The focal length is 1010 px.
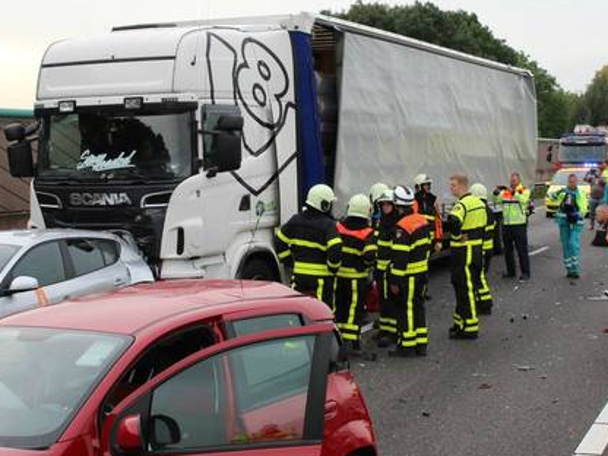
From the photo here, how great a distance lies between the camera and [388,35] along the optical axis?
14.1m

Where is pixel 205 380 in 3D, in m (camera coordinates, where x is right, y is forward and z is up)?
(-0.44, 4.56, -0.69)

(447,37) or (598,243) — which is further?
(447,37)

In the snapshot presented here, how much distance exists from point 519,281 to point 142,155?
321 inches

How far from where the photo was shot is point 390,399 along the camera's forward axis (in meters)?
8.77

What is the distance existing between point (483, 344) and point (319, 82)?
395cm

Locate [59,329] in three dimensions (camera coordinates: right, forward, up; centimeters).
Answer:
(-112, 470, -47)

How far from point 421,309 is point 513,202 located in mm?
6583

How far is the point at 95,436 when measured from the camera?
4.18m

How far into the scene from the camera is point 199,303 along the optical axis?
4.97 meters

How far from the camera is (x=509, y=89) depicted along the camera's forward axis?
2046cm

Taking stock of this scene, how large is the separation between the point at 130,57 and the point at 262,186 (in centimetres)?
195

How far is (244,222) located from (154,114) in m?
1.49

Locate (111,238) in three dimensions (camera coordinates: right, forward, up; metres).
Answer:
(-1.92, 10.23, -0.11)

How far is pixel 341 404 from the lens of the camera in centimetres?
532

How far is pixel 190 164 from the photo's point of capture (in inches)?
407

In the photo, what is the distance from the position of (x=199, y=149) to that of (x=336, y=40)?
328cm

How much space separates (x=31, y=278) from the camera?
914 centimetres

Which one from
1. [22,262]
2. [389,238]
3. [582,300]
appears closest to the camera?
[22,262]

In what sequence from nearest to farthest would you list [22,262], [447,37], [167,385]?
[167,385] < [22,262] < [447,37]

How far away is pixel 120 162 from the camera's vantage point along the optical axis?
10531mm

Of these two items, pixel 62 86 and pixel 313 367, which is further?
pixel 62 86

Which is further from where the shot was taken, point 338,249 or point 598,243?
point 598,243
